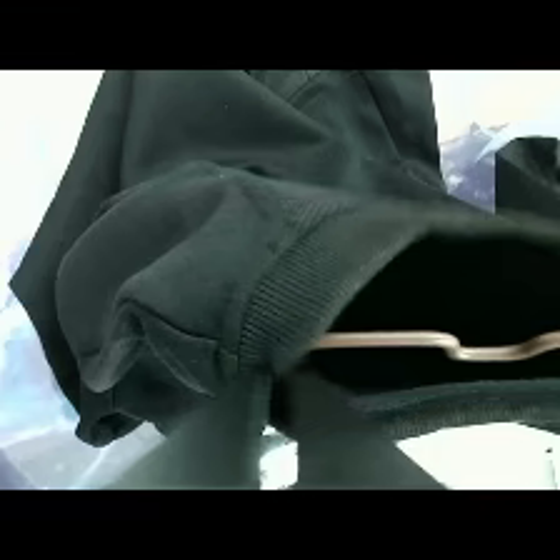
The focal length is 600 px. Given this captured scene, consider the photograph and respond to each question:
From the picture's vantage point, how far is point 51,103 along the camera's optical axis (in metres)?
0.401

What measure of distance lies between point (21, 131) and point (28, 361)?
15.4 centimetres

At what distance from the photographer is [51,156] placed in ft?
1.327

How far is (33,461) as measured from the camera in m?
0.417

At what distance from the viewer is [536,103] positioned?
24.46 inches

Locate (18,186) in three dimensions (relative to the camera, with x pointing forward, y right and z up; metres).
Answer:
(0.397, -0.160, 0.068)

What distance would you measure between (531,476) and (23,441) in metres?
0.532

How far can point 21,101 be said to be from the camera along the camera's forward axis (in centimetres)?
39.4

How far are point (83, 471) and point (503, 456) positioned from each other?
43.8 cm

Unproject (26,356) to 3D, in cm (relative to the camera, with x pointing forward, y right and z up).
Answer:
(40.9, -16.0, -4.6)

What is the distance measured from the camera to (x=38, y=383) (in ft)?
1.358

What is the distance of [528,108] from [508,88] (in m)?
0.034

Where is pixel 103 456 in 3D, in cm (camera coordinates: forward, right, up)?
(43.8, -11.5, -12.2)

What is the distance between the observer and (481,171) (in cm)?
59.0

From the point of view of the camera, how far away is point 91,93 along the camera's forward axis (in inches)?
16.35

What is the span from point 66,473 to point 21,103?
0.840 ft

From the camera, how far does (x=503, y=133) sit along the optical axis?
1.969 ft

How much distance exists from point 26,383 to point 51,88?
7.87 inches
